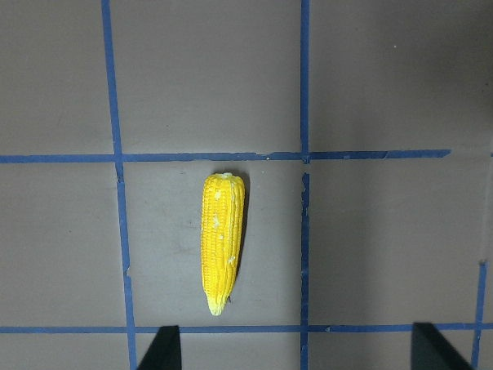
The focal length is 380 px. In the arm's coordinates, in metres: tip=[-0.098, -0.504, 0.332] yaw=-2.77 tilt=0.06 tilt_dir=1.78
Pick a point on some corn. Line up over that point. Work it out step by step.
Corn: at (224, 189)
Going straight down, the gripper lands at: (275, 198)
Offset right in the image ≈ -0.063 m
Offset up in the image ≈ 0.017 m
Image right, in the arm's axes = (cos(yaw), sin(yaw)) = (cos(-2.77), sin(-2.77)) = (-0.932, -0.363)
Image up, in the arm's axes = (-sin(yaw), cos(yaw)) = (0.363, -0.932)
Move = offset right × image right + offset up × image up = -0.063 × (-0.932, -0.363) + 0.017 × (0.363, -0.932) = (0.065, 0.007) m
New position = tip + move = (-0.098, -0.504) + (0.065, 0.007) = (-0.033, -0.497) m
Length of the move = √(0.065² + 0.007²) = 0.065 m
Lined up already (within 0.02 m)? 0.065 ≥ 0.02, so no
